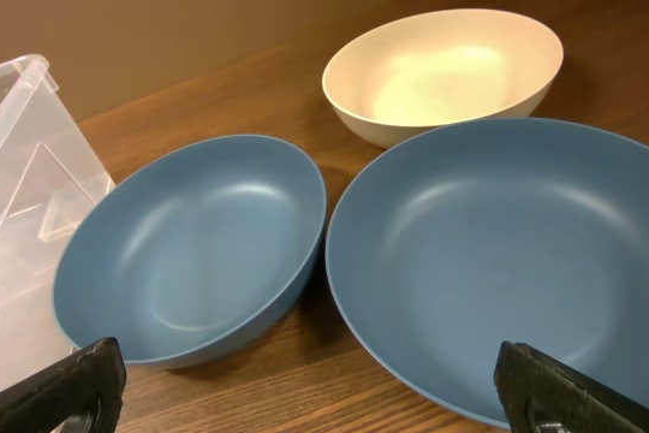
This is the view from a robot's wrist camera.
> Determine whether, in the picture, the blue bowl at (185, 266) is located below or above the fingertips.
above
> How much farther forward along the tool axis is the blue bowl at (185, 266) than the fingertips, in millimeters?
193 millimeters
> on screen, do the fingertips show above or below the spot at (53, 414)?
above
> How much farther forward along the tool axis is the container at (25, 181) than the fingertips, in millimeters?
190 millimeters
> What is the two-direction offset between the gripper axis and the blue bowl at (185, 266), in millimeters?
108 millimeters to the left, 95 millimeters down
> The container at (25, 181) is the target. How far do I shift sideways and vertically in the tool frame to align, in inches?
8.4 inches to the left, 0.9 inches down
